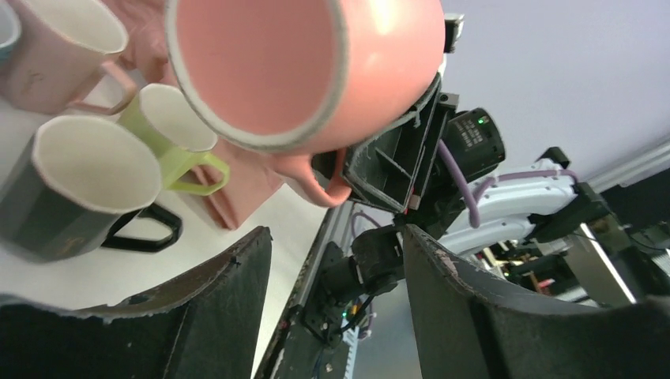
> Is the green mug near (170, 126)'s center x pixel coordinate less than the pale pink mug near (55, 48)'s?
no
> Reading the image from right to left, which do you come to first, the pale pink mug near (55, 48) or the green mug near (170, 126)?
the green mug
